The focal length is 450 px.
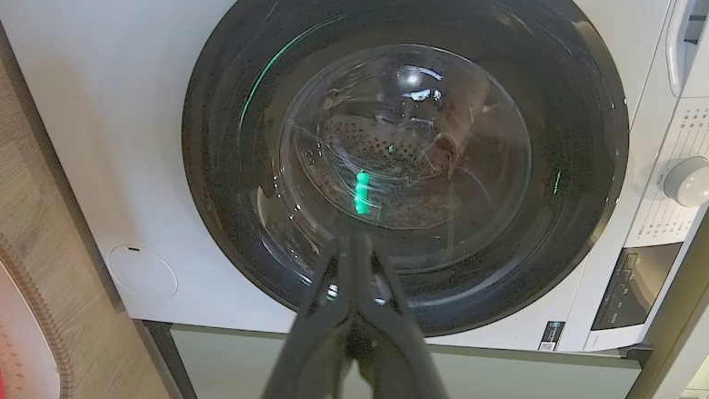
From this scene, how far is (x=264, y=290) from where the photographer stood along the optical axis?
1.970 ft

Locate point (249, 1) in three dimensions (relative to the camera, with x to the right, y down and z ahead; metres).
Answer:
(-0.097, -0.183, 0.409)

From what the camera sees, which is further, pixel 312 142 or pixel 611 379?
pixel 611 379

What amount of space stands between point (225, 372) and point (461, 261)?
20.26 inches

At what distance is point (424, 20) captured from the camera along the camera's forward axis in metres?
0.408

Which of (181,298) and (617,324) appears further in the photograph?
(181,298)

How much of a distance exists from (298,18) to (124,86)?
23.5 centimetres

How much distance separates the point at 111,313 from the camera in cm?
75.7

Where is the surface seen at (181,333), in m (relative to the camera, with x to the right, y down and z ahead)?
(-0.301, 0.232, 0.784)

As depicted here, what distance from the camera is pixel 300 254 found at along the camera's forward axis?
577 millimetres

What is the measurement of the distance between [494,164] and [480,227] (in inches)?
3.47

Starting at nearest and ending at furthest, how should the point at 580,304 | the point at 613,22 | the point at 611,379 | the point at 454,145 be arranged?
1. the point at 613,22
2. the point at 454,145
3. the point at 580,304
4. the point at 611,379

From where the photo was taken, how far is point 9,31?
50.2 cm

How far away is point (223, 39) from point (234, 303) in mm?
411

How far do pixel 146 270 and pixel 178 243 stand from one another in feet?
0.300

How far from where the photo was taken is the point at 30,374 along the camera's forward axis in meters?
0.451

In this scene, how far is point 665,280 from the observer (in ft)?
1.827

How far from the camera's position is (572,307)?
0.598m

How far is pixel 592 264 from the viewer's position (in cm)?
54.9

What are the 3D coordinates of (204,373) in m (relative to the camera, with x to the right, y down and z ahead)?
(-0.280, 0.326, 0.846)

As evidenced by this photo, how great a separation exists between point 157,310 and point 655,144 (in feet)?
2.413

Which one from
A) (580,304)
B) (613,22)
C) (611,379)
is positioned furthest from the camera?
(611,379)
